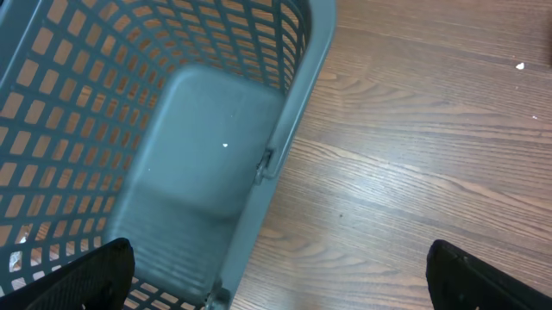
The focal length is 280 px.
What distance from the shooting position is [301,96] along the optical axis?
0.196 metres

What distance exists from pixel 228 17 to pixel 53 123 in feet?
0.768

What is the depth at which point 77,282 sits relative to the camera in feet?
0.213

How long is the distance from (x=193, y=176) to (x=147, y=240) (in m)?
0.131

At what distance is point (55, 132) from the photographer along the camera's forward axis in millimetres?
318

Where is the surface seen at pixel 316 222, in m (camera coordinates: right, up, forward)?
(0.065, -0.109, 0.457)

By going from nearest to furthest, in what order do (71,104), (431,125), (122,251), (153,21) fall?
(122,251) → (71,104) → (153,21) → (431,125)

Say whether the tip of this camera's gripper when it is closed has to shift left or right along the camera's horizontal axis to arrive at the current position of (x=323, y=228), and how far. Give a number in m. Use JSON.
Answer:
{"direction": "right", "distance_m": 0.077}

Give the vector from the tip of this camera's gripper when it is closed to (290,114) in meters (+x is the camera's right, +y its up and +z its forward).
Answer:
(0.010, 0.063, 0.100)

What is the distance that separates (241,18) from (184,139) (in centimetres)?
24.0

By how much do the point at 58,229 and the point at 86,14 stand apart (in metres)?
0.280

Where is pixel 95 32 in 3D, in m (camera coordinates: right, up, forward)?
(-0.210, 0.143, 0.320)

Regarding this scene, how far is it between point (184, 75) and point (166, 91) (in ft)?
0.136

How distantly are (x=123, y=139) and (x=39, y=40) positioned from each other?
18.4 centimetres

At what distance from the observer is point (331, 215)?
455 millimetres

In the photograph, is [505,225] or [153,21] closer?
[153,21]

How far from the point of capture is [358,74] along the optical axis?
1.569ft

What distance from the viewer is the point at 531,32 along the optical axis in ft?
1.477

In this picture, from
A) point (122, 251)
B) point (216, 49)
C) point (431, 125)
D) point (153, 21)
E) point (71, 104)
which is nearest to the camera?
point (122, 251)

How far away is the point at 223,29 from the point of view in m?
0.340

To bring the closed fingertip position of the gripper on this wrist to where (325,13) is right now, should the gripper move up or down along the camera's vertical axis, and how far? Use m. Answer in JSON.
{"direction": "up", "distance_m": 0.136}

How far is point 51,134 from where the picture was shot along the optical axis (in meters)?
0.315

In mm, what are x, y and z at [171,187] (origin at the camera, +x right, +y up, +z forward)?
(-179, -53, 472)

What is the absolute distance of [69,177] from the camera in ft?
1.195

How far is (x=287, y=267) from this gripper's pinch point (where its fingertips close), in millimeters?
389

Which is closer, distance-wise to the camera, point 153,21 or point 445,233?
point 153,21

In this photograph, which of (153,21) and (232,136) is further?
(232,136)
